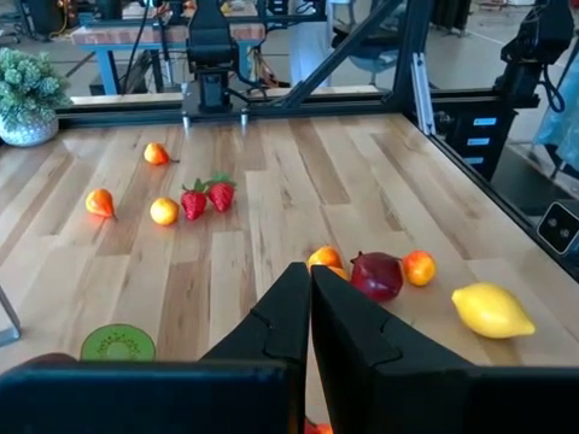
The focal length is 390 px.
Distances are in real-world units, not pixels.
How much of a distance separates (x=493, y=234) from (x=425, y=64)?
38.8cm

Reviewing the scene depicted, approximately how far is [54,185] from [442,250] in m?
0.515

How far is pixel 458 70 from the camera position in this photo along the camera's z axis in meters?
3.499

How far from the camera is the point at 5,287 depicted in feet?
1.218

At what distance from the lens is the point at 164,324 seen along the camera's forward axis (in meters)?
0.340

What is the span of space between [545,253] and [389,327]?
1.462 feet

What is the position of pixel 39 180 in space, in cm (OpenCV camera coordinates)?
(-36.4, -5.3, 54.6)

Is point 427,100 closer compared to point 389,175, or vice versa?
point 389,175

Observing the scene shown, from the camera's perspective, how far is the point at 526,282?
0.394 meters

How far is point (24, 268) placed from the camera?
39.5 cm

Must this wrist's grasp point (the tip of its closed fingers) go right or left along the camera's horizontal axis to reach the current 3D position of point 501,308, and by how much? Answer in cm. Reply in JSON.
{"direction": "right", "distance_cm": 16.5}

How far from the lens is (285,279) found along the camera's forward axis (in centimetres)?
9.4

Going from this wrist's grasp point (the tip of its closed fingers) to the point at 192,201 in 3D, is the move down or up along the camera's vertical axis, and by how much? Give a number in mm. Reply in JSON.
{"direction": "up", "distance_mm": 38}

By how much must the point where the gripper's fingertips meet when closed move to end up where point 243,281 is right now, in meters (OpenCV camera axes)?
(-0.052, 0.045, 0.279)

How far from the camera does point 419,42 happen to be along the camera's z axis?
70.0 centimetres

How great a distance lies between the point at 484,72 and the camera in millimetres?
3439

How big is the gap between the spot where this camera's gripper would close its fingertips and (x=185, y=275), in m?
0.307

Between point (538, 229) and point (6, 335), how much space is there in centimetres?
54.1

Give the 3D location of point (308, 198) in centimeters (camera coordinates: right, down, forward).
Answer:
(2.4, -2.5, 51.9)

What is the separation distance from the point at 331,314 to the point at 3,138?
724mm

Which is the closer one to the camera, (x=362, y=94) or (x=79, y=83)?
(x=362, y=94)

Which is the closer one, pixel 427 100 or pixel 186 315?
pixel 186 315

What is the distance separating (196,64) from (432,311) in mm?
553

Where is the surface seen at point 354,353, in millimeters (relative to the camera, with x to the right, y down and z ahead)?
(11, 23, 66)

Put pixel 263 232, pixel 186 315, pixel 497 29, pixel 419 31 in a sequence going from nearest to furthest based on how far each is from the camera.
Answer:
pixel 186 315 → pixel 263 232 → pixel 419 31 → pixel 497 29

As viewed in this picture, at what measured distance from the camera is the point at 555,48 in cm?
71.3

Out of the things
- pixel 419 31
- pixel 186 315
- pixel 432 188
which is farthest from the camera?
pixel 419 31
